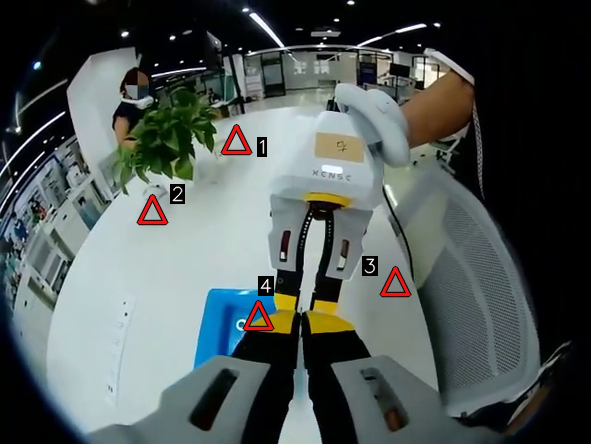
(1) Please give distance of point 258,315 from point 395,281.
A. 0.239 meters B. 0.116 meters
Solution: A
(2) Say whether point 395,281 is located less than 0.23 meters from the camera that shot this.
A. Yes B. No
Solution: B
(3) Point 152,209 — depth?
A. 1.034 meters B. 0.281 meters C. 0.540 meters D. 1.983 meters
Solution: C
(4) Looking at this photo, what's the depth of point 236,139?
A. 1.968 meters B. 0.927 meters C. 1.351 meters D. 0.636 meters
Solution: B
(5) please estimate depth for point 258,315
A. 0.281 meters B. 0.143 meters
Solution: A
